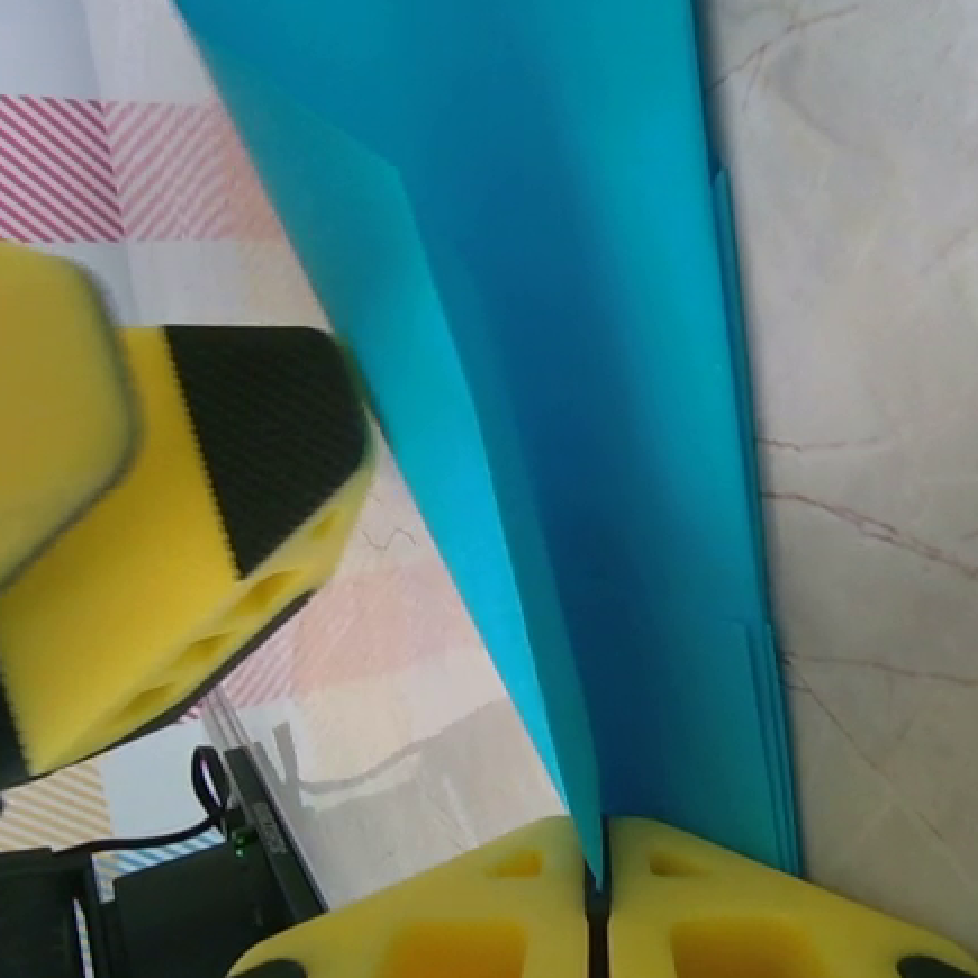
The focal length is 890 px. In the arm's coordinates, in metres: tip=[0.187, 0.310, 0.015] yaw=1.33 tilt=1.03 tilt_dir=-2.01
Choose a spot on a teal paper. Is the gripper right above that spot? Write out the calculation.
Teal paper: pixel (484, 160)
Going straight down, the gripper lands at: (678, 830)
Offset right in the image ≈ -0.021 m
Offset up in the image ≈ 0.071 m
Image right, in the arm's axes = (cos(yaw), sin(yaw)) = (cos(1.33), sin(1.33)) = (0.238, 0.971)
Image up, in the arm's axes = (-sin(yaw), cos(yaw)) = (-0.971, 0.238)
Move = offset right · image right + offset up · image up = -0.021 · (0.238, 0.971) + 0.071 · (-0.971, 0.238) = (-0.074, -0.003) m
Goal = tip + move = (0.187, 0.310) + (-0.074, -0.003) = (0.113, 0.307) m
Length of the move = √((-0.074)² + (-0.003)²) = 0.074 m
Lined up (within 0.02 m)? 0.074 ≥ 0.02, so no
